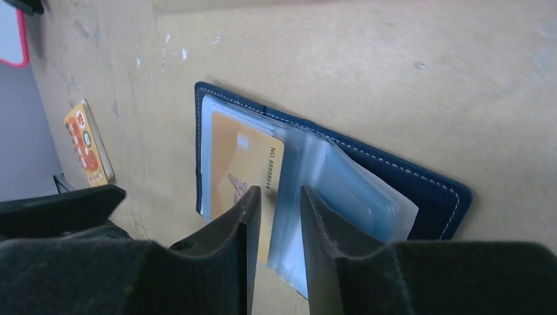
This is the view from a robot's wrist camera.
lateral move to align with the card holder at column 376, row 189 = 39 mm right.
fingertips to the gold card at column 246, row 151 along approach axis = 23 mm.
sensor-to-card holder distance = 116 mm.
lateral correction for the gold card at column 246, row 151 = Left.
